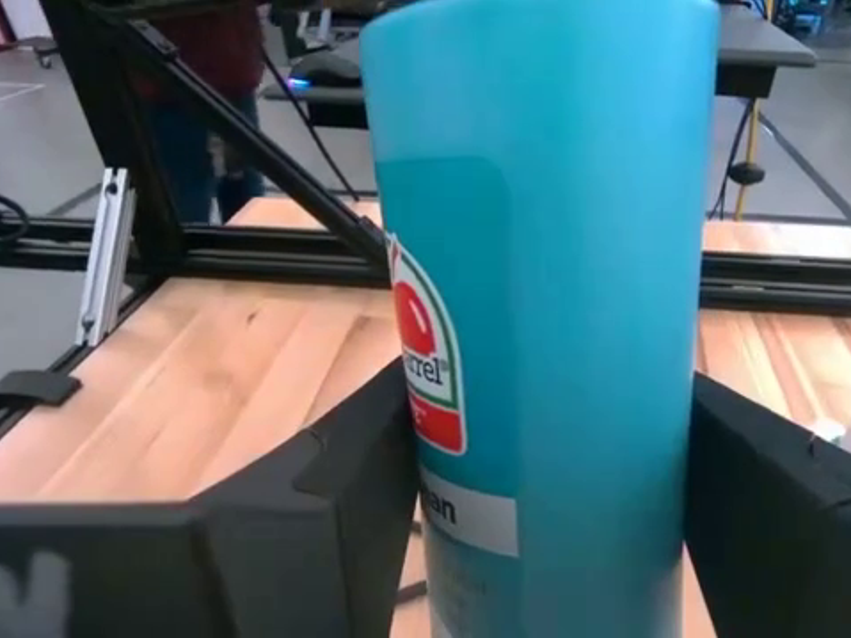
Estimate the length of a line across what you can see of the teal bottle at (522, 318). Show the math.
Physical size ≈ 4.1 cm
Endpoints: (397, 318), (695, 318)
Size in pixels = 695 − 397 = 298 px
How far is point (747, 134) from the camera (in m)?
1.055
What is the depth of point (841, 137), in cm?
343.0
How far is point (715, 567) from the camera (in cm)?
8.2
